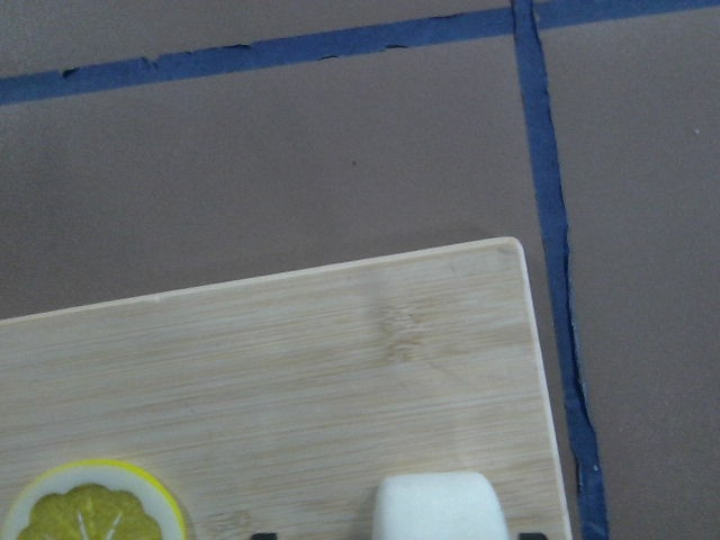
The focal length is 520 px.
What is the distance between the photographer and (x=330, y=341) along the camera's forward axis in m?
0.174

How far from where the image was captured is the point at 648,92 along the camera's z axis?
0.609 feet

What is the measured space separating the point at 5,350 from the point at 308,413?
0.103 meters

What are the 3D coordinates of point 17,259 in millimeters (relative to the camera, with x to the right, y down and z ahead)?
(-122, -5, 186)

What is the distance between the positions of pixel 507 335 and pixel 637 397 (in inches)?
2.11

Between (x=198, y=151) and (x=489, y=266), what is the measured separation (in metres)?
0.110

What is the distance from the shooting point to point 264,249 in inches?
7.31

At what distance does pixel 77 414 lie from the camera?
17.2 centimetres

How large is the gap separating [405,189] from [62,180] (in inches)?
4.83

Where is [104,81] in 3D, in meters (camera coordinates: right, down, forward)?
(-0.092, -0.069, 0.188)

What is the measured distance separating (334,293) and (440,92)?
0.081 m

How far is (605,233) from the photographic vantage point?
0.605ft

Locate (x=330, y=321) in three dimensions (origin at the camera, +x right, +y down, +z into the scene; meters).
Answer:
(-0.010, 0.016, 0.174)

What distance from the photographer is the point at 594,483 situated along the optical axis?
0.182 m

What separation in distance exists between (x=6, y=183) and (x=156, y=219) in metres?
0.056

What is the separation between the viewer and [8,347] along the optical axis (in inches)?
6.83

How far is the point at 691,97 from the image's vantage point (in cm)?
18.5

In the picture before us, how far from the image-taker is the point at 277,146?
0.613 feet
